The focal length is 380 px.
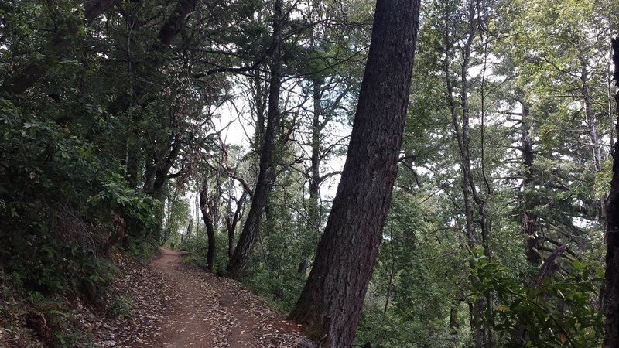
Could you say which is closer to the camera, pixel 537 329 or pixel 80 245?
pixel 537 329

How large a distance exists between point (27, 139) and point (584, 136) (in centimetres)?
1741

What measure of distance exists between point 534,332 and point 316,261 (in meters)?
2.64

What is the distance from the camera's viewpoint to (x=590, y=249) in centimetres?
1287

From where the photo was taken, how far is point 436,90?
10383 mm

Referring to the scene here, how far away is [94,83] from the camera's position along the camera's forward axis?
22.6 feet

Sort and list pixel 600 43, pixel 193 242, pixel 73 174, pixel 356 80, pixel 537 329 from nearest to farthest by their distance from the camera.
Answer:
pixel 537 329 → pixel 73 174 → pixel 600 43 → pixel 356 80 → pixel 193 242

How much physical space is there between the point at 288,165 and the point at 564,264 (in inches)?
448

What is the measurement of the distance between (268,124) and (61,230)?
7611 mm

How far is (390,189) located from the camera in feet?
15.5

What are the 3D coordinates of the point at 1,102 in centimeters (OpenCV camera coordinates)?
(-325, -76, 398)

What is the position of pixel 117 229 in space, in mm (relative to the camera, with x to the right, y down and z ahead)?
(-3943, 1134, 7738)

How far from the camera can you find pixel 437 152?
14.6m

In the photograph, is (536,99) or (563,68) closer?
(563,68)

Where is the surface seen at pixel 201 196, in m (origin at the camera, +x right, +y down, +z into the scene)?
(-3.96, 0.81, 13.85)

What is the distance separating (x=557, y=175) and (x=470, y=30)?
32.2ft

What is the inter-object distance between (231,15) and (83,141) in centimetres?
695

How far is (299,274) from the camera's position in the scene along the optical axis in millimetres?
13711

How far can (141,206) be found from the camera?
4.65 m

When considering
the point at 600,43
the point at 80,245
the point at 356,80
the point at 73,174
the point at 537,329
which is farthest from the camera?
the point at 356,80

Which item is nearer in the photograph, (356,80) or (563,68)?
(563,68)

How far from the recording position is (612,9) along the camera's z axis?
32.2ft

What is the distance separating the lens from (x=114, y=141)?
6.47 m
